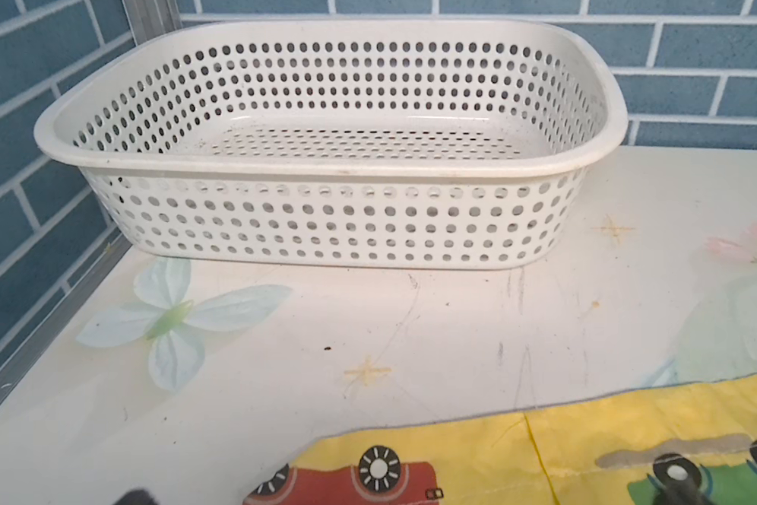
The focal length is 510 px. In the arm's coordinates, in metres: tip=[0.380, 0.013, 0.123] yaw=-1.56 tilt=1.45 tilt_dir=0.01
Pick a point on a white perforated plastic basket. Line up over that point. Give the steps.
White perforated plastic basket: at (339, 141)
Going straight down, the gripper lands: below the picture
Gap right in the picture ~ -0.059 m
Gap up in the picture ~ 0.342 m
Picture right, in the arm's axes = (cos(yaw), sin(yaw)) = (cos(-1.56), sin(-1.56)) = (0.011, -1.000)
Picture up, in the arm's axes = (-sin(yaw), cos(yaw)) = (1.000, 0.011)
Move = gap right * picture right + gap up * picture up = -0.059 * (0.011, -1.000) + 0.342 * (1.000, 0.011) = (0.341, 0.063) m
Goal = tip + move = (0.380, 0.013) + (0.341, 0.063) = (0.721, 0.076) m
Distance to move = sqrt(0.341**2 + 0.063**2) = 0.347 m
Lined up to begin with (within 0.02 m)? 0.347 >= 0.02, so no
